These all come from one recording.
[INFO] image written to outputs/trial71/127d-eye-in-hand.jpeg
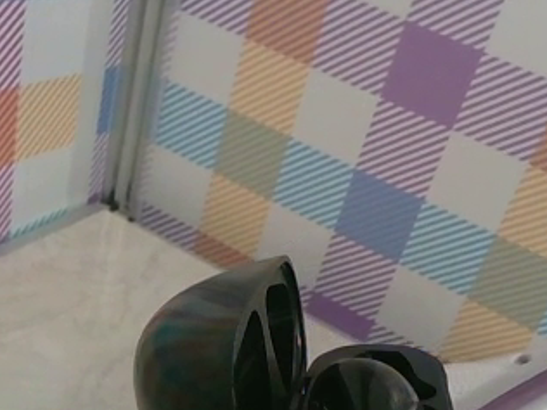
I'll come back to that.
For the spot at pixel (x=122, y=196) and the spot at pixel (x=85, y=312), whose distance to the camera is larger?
The spot at pixel (x=122, y=196).
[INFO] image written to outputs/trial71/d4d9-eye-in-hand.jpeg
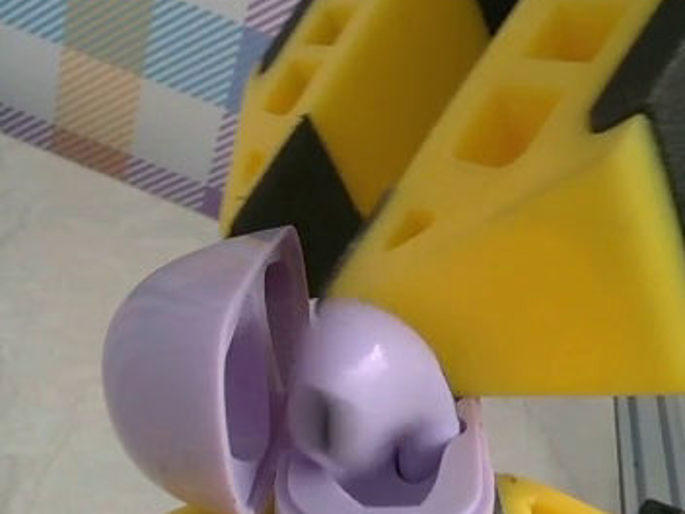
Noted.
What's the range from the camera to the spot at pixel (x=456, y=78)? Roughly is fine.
Approx. 119 millimetres.
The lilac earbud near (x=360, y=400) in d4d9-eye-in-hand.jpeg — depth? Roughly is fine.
Approx. 67 millimetres.
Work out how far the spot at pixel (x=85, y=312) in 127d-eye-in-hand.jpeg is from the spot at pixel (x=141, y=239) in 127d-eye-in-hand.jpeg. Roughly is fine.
Approx. 154 millimetres.
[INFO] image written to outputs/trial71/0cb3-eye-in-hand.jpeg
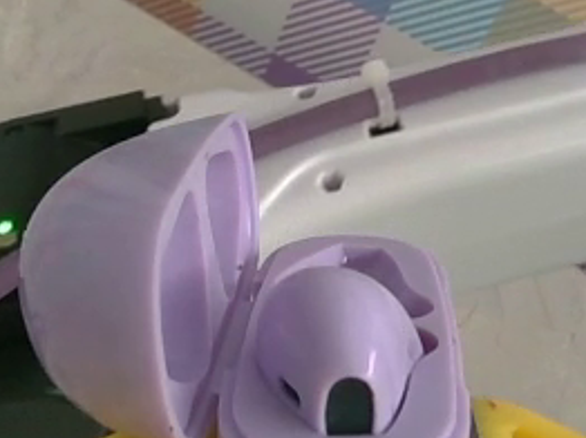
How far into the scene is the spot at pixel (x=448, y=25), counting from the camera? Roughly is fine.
Approx. 766 millimetres.
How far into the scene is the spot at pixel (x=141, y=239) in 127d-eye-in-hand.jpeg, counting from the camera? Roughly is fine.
Approx. 843 millimetres.
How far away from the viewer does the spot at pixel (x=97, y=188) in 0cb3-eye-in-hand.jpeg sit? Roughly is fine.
Approx. 80 millimetres.
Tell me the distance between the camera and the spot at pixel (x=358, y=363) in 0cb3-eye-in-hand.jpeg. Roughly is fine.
Approx. 69 millimetres.
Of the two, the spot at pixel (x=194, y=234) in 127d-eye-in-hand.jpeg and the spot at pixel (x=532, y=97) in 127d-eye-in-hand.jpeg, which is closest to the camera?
The spot at pixel (x=532, y=97) in 127d-eye-in-hand.jpeg.
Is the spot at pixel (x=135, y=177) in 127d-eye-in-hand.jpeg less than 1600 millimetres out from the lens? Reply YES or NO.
YES.
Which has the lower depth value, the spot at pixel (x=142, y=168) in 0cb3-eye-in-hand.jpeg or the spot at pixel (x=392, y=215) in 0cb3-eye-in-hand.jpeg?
The spot at pixel (x=142, y=168) in 0cb3-eye-in-hand.jpeg.
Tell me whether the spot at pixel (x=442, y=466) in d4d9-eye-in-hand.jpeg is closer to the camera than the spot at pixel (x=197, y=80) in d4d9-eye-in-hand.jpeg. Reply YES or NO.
YES.
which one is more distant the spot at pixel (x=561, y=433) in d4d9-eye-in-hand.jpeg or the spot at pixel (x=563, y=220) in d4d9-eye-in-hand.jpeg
The spot at pixel (x=561, y=433) in d4d9-eye-in-hand.jpeg.
